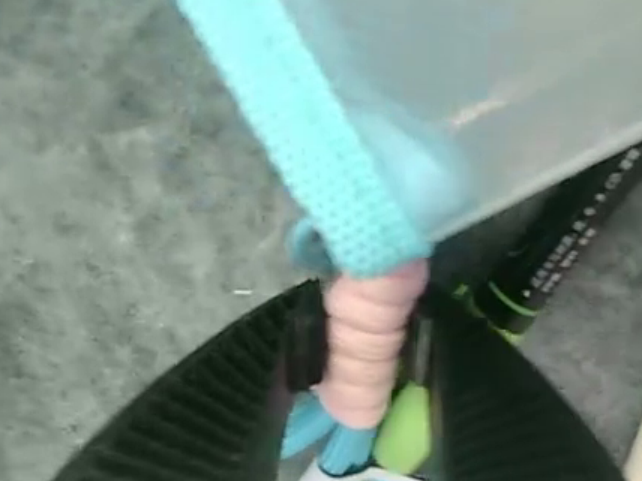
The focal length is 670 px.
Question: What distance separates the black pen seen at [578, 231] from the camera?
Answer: 11.6 centimetres.

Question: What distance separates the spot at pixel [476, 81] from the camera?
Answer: 10.8 centimetres.

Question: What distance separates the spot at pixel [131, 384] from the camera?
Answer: 14.8 centimetres.

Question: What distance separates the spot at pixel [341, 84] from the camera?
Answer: 11.0 centimetres.

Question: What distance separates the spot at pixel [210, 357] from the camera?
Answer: 11.0 centimetres.

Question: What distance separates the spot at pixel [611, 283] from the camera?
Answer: 12.5 centimetres.

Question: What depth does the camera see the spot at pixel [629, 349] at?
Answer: 13.3 centimetres.

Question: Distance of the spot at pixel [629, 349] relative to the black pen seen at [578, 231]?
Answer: 3.3 centimetres.

